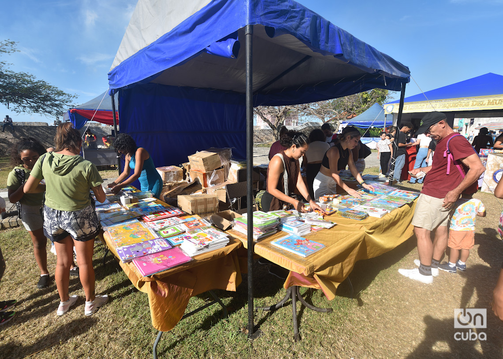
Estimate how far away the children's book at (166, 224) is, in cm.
233.2
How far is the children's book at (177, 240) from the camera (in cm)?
200.0
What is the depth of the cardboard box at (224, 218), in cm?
253.1
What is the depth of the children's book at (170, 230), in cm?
215.6
